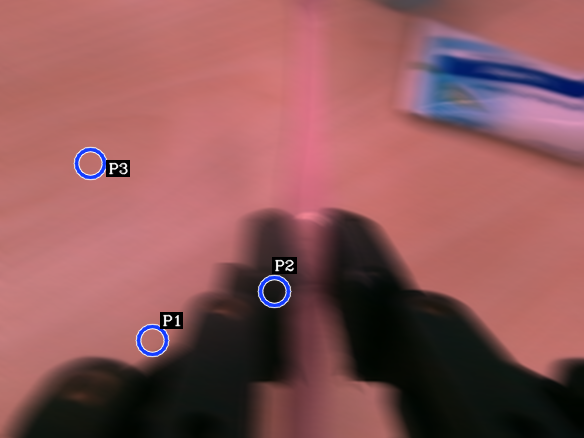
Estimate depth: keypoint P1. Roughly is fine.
14 centimeters
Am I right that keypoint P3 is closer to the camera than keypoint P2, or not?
no
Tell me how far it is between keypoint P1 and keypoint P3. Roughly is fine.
7 centimeters
